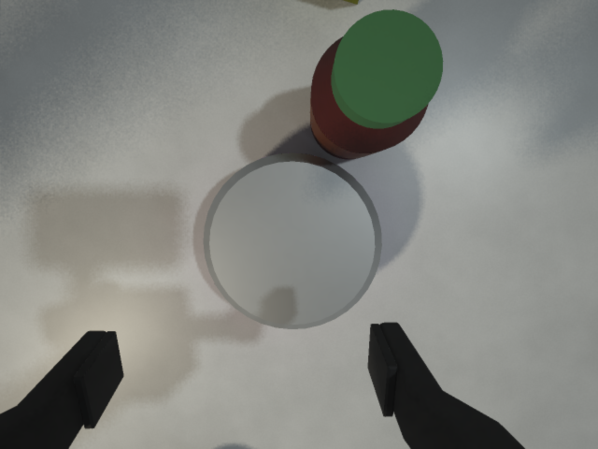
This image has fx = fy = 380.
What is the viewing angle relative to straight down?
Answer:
8 deg
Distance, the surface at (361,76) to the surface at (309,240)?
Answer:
8.6 centimetres
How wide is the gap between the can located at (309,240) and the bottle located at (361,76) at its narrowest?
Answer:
0.5 centimetres
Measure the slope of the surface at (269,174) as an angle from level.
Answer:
0 deg
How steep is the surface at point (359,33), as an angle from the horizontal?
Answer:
0 deg
